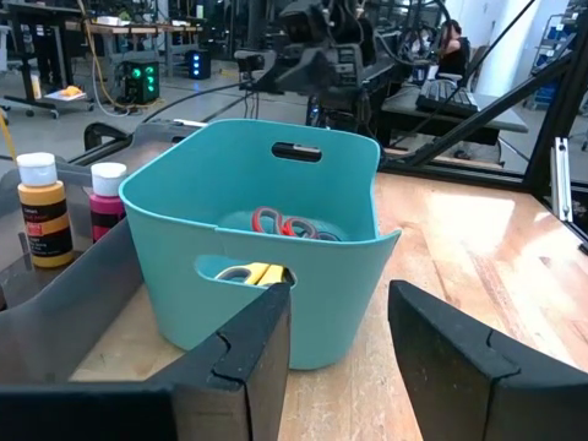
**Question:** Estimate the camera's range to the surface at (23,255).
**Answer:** 37.2 centimeters.

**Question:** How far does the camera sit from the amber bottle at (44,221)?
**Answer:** 34.1 centimeters.

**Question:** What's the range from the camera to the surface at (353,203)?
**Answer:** 46.3 centimeters.

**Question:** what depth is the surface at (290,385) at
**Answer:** 27.4 centimeters.

